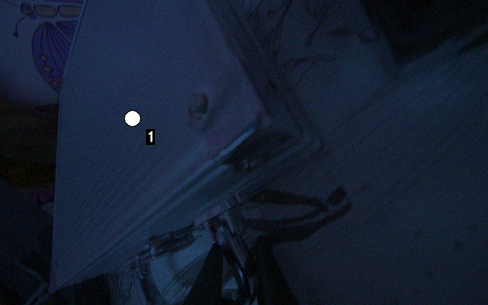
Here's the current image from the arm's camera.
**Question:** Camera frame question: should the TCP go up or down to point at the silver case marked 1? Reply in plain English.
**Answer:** In my own camera frame, to point at the silver case marked 1 I have to go up.

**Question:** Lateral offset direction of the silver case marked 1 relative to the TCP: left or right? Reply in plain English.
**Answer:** Compared with the jaws, the silver case marked 1 is off to the left.

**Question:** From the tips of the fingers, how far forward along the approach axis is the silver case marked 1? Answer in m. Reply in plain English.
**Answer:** Looking down the gripper's axis, the fingertips are behind the silver case marked 1 by 0.012 metres.

